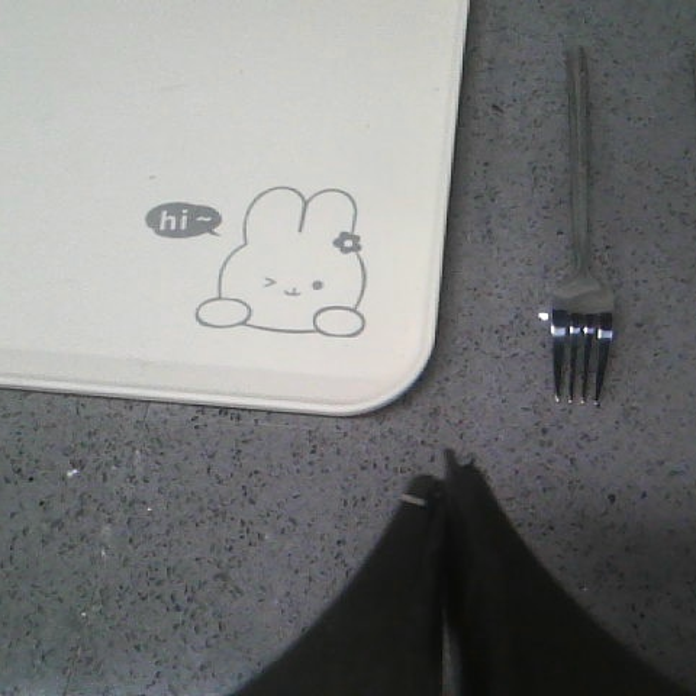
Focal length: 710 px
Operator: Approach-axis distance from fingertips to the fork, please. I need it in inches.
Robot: 7.0
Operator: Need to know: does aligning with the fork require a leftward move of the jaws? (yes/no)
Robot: no
